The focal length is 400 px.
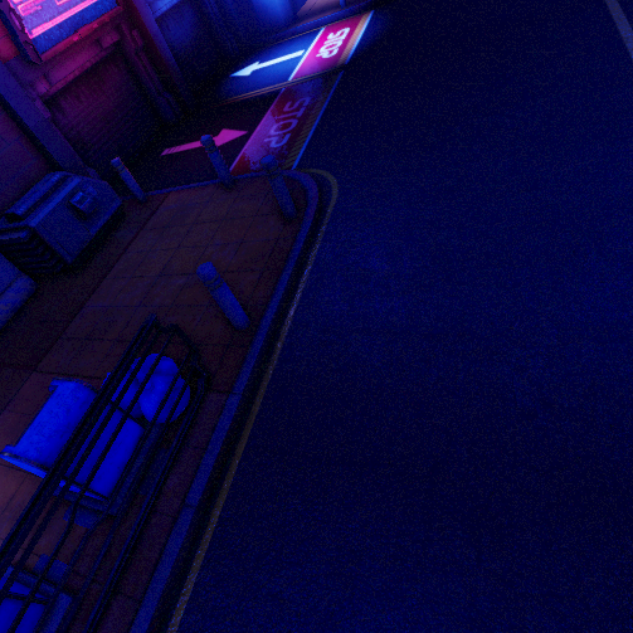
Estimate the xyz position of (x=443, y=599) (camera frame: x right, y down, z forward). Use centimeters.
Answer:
(93, 210, 308)

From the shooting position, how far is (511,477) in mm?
3478

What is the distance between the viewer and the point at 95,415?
11.0 ft

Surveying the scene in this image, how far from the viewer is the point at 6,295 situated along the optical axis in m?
7.49

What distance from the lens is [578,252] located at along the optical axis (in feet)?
15.6

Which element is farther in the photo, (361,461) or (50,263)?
(50,263)

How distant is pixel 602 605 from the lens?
112 inches

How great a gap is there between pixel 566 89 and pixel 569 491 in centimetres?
661

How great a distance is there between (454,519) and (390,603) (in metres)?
0.82

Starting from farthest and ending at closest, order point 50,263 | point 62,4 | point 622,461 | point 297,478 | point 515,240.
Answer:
point 62,4
point 50,263
point 515,240
point 297,478
point 622,461

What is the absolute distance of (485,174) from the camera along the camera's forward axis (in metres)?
6.16

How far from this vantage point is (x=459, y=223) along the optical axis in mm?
5642

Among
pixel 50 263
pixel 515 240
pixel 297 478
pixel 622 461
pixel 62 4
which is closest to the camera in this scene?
pixel 622 461

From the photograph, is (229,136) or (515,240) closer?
(515,240)

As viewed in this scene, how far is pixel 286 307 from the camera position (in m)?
5.61

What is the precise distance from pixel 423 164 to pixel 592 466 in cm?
511

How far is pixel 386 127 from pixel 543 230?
422 cm

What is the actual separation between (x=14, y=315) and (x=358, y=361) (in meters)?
7.11

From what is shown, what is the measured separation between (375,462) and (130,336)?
4.14 metres

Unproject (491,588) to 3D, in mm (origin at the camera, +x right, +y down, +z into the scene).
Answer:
(1261, 1976, 3049)

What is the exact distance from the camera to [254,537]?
374 centimetres

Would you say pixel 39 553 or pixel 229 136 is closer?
pixel 39 553

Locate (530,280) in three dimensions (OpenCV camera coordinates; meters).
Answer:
(2.38, -0.41, 4.69)
